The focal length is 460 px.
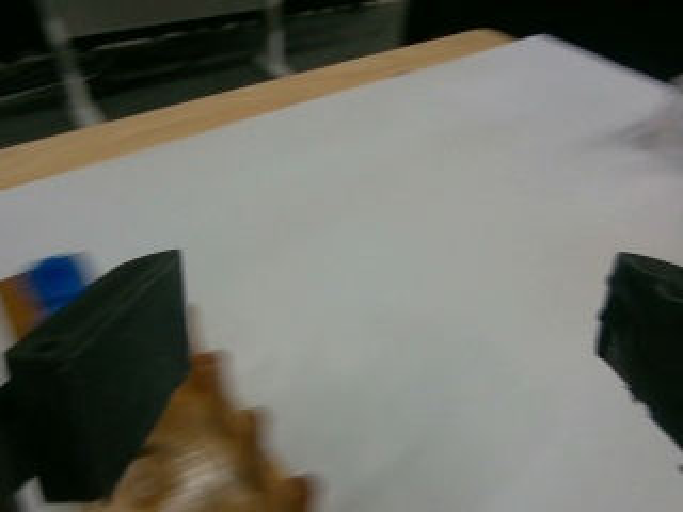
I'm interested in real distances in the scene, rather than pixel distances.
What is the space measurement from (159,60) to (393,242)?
1928 mm

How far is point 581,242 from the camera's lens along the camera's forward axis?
1.169ft

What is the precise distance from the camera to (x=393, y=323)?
28.9 cm

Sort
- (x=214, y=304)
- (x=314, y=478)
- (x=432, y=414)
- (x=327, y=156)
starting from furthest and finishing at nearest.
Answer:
(x=327, y=156) > (x=214, y=304) > (x=432, y=414) > (x=314, y=478)

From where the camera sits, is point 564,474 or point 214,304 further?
point 214,304

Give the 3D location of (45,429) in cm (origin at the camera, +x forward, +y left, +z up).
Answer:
(6.2, 3.9, -2.3)

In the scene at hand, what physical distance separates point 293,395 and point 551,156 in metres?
0.344

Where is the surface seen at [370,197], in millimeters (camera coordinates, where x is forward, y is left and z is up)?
(377, -24, 48)

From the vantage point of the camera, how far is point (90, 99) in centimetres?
165.4

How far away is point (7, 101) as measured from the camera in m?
1.621

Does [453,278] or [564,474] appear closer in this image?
[564,474]

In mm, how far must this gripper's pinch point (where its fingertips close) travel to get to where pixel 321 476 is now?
147

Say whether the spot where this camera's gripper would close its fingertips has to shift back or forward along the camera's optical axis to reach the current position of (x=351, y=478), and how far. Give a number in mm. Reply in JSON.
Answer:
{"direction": "forward", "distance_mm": 107}

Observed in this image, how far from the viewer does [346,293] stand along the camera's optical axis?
0.995ft

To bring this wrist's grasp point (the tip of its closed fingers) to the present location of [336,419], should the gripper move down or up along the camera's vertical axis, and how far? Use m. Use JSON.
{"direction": "down", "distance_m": 0.078}

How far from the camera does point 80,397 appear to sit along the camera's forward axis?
2.42 inches

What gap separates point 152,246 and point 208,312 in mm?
74

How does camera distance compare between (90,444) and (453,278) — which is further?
(453,278)

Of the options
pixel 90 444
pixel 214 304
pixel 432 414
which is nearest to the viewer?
pixel 90 444

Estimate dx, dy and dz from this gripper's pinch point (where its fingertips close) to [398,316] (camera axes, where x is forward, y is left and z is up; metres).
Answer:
(0.179, -0.024, -0.031)

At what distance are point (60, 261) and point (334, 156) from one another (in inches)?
11.74

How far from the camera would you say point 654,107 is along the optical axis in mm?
535

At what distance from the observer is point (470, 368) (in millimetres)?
269

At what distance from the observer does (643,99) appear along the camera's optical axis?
0.552 m

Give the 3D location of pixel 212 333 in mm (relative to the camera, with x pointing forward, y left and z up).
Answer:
(274, 76, -46)

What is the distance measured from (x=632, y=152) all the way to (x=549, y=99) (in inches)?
4.68

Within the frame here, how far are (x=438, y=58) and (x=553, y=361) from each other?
498 mm
